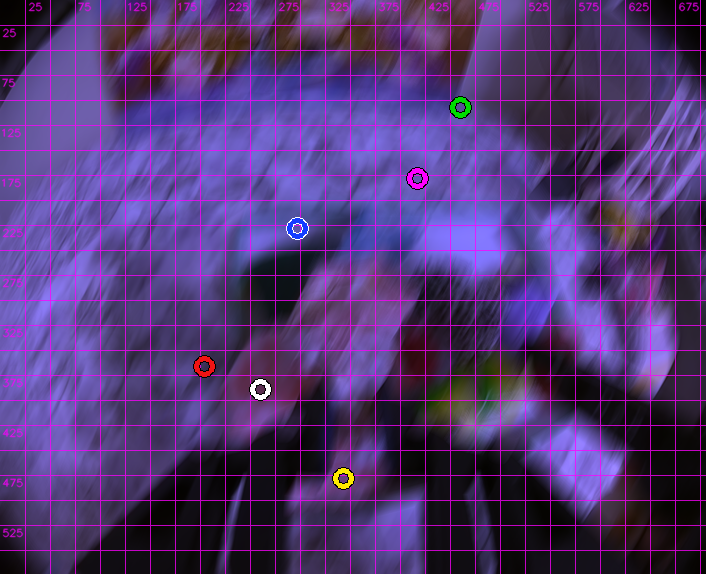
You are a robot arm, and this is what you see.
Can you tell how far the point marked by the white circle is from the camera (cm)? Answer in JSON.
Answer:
{"value_cm": 14.4}
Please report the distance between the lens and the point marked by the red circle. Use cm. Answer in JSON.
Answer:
{"value_cm": 18.7}
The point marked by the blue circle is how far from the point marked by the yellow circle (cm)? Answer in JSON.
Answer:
{"value_cm": 19.7}
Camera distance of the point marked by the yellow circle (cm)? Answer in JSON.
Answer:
{"value_cm": 13.4}
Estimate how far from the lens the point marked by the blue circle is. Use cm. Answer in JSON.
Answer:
{"value_cm": 22.9}
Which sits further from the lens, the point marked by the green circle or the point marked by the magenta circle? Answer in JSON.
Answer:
{"value": "point marked by the green circle"}
